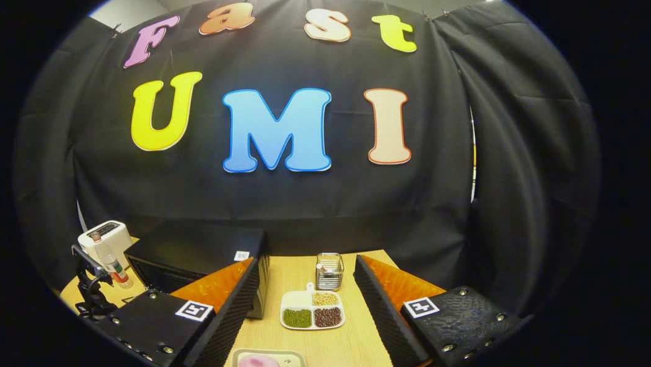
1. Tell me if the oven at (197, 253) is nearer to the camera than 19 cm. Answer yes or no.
no
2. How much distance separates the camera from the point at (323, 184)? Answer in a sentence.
It's 61.2 cm away.
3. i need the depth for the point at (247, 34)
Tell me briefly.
Maybe 46.2 cm.
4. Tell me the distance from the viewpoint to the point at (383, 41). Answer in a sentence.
Its depth is about 55.5 cm.
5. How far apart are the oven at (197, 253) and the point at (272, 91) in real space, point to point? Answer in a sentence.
It comes to 53.9 cm.
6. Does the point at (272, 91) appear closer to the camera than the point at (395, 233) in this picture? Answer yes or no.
yes
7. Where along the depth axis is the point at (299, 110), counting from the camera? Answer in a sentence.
The depth is 55.3 cm.
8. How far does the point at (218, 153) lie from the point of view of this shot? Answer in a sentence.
The camera is 53.4 cm from the point at (218, 153).
